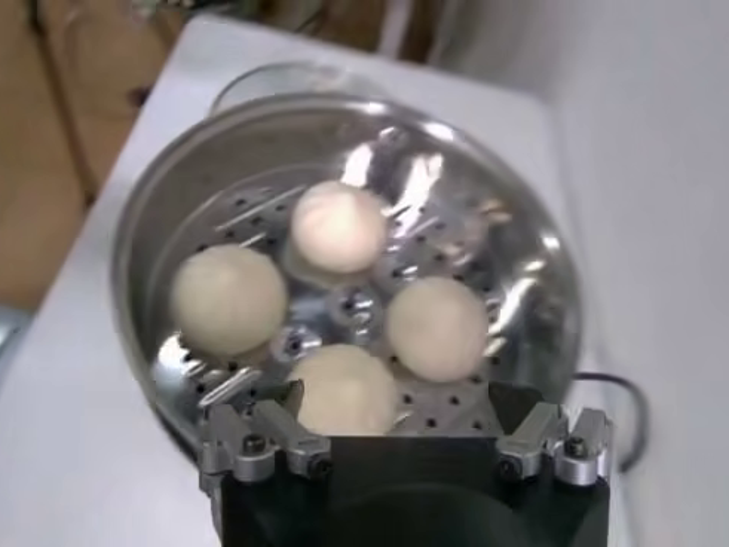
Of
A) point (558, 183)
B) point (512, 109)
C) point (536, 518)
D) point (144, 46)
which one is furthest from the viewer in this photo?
point (144, 46)

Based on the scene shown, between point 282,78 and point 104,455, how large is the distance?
546mm

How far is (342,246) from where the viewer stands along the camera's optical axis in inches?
14.24

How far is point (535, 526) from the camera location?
0.13 m

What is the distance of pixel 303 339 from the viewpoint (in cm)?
35.2

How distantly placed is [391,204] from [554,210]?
0.36m

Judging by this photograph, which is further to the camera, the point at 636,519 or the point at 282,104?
the point at 636,519

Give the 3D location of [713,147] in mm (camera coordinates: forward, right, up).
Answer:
(460, 338, 122)

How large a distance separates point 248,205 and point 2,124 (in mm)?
1535

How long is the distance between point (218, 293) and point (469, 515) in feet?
0.73

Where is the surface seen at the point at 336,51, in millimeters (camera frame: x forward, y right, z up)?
(785, -45, 358)

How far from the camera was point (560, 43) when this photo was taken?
0.82 m

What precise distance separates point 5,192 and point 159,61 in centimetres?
72.0

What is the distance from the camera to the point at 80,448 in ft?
1.36

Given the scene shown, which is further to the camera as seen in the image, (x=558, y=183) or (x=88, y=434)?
(x=558, y=183)

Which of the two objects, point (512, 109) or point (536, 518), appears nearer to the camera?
point (536, 518)

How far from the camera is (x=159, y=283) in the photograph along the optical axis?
0.34 metres

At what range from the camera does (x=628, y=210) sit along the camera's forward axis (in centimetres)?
57.4

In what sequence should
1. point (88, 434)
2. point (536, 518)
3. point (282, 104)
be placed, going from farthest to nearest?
point (88, 434)
point (282, 104)
point (536, 518)

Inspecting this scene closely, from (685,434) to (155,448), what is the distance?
475 millimetres

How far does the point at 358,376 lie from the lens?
0.941ft

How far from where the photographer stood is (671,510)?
431 mm

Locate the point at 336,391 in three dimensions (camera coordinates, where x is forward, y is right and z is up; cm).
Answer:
(28.0, -1.6, -6.8)
